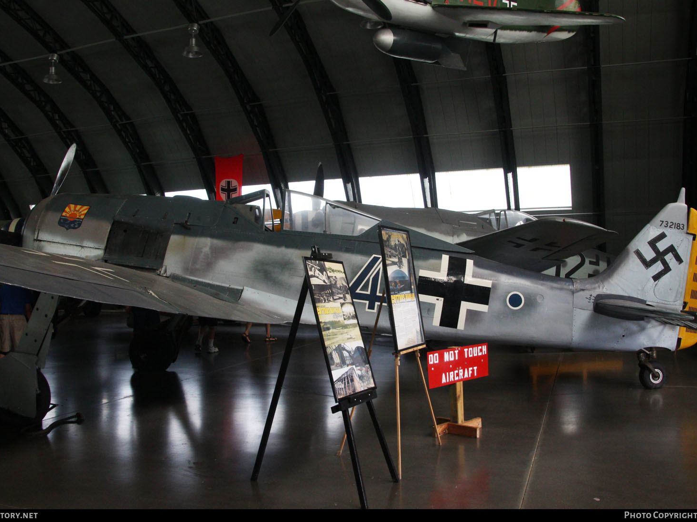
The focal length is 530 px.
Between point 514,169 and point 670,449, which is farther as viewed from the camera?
point 514,169

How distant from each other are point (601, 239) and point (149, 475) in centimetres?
564

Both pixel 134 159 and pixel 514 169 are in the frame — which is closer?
pixel 514 169

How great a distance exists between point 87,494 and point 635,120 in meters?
15.9

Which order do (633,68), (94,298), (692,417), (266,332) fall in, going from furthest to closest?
(633,68)
(266,332)
(692,417)
(94,298)

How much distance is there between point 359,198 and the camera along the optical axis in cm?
1820

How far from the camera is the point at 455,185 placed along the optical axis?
17.0 metres

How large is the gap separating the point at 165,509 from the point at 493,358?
21.1ft

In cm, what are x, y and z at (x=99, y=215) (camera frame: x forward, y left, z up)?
(593, 278, 50)

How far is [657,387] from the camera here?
5974mm

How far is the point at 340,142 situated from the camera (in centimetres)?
1728

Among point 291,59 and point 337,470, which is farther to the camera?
point 291,59

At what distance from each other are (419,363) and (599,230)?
137 inches

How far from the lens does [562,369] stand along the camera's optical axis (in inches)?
293

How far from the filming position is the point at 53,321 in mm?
4741

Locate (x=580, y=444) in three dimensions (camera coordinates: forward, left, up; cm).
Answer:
(411, -180, -142)

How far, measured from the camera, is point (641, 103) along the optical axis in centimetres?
1466

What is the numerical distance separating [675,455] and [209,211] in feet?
15.6

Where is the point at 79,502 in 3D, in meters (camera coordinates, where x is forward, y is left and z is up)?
(3.02, 1.53, -1.37)

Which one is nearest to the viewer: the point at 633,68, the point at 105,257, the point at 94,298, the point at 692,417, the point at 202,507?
the point at 202,507

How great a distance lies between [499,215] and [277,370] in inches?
238

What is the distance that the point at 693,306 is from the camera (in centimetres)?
649

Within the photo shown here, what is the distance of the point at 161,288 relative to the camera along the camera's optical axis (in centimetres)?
464
